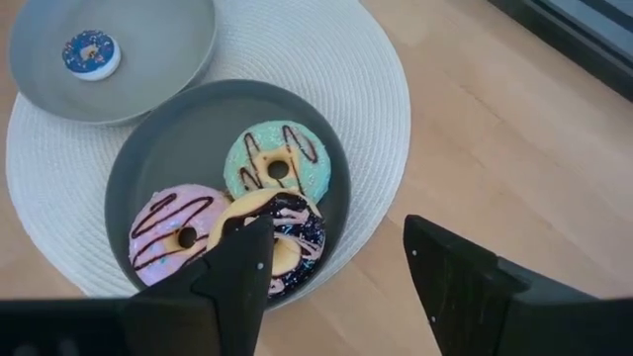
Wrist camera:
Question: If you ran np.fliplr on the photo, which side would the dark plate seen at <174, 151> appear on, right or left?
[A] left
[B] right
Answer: B

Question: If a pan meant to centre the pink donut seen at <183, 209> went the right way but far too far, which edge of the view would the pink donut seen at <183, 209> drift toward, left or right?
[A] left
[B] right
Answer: B

